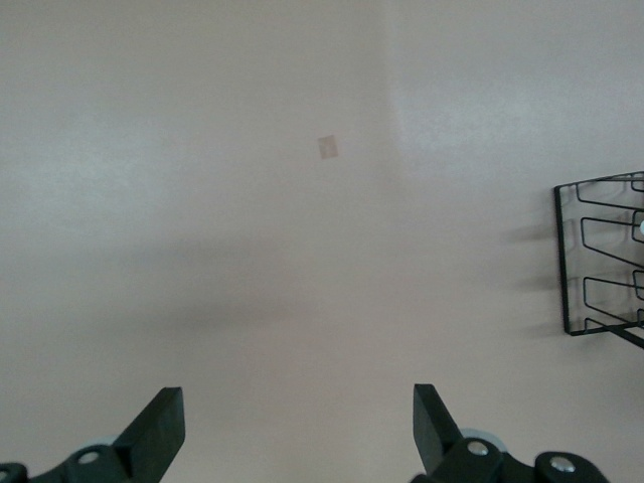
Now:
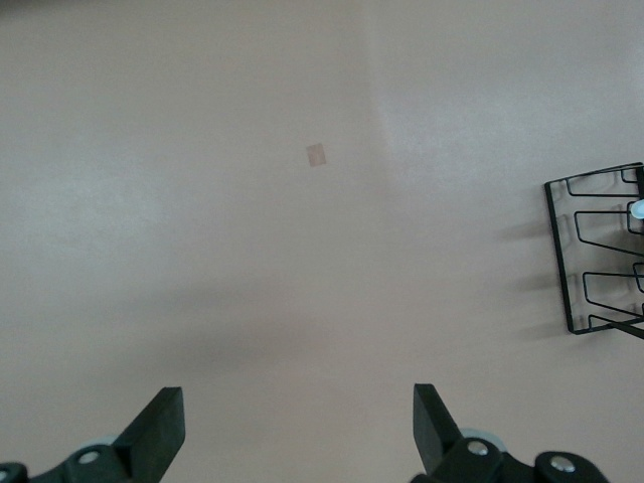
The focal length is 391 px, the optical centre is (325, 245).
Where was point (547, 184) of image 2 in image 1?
[557, 188]
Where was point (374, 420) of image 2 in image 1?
[372, 408]
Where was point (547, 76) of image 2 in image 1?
[567, 78]
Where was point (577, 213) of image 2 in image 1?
[583, 219]
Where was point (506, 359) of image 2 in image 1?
[502, 356]
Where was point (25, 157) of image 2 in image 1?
[28, 134]
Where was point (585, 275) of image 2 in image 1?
[585, 279]
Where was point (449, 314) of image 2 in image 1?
[450, 311]
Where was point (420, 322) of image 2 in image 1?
[421, 317]
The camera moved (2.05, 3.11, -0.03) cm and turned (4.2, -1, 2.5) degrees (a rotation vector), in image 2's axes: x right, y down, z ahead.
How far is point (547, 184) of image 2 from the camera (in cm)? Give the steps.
In image 1: (557, 188)
Lens distortion: small
Without the rotation = (557, 188) rotated by (-4.2, 1, -2.5) degrees = (562, 206)
Disparity in y = 206 - 184 = 22 px
Pixels from centre = 206 - 245 = -39 px
Depth = (focal length × move down - pixels from centre × move ahead) / disparity = (391 × 3.11 - (-39) × (-0.03)) / 22 = (1216.01 - 1.17) / 22 = 1214.84 / 22 = 55.2 cm
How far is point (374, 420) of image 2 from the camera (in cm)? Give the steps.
In image 1: (372, 408)
Lens distortion: small
Without the rotation = (372, 408) rotated by (-4.2, 1, -2.5) degrees = (389, 441)
Disparity in y = 441 - 420 = 21 px
Pixels from centre = 441 - 245 = 196 px
Depth = (focal length × move down - pixels from centre × move ahead) / disparity = (391 × 3.11 - 196 × (-0.03)) / 21 = (1216.01 - (-5.88)) / 21 = 1221.89 / 21 = 58.2 cm
